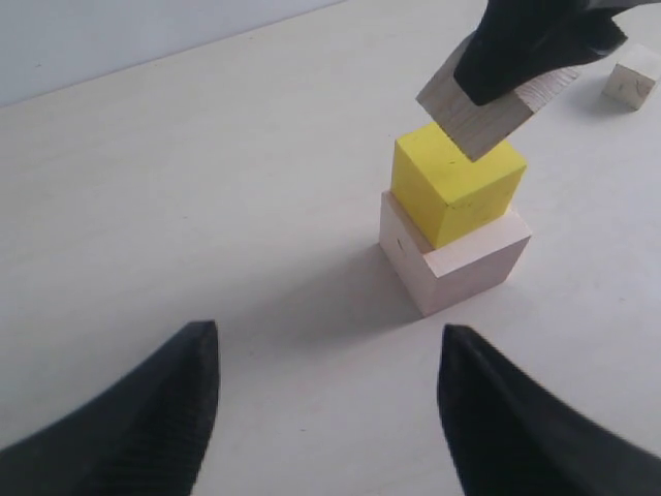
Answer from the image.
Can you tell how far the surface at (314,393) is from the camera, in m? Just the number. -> 0.388
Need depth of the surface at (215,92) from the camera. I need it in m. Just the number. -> 0.569
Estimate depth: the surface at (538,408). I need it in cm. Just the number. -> 8.2
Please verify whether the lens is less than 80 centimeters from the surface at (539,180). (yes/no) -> Yes.
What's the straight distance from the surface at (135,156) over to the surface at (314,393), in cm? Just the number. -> 30.5
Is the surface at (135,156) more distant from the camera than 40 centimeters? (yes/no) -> Yes.
